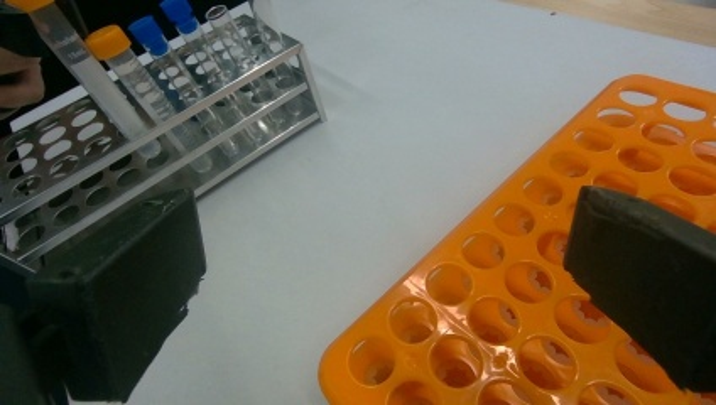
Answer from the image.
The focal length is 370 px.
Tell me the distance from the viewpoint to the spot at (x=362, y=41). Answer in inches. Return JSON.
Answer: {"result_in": 15.9}
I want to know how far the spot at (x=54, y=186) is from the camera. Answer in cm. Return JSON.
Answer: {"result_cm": 22.3}
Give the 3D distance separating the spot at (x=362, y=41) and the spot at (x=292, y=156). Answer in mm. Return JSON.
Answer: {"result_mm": 180}
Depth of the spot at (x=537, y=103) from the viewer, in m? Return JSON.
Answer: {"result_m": 0.286}
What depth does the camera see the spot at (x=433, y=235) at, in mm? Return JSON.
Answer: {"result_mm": 230}
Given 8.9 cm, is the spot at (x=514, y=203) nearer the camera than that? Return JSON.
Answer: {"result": false}
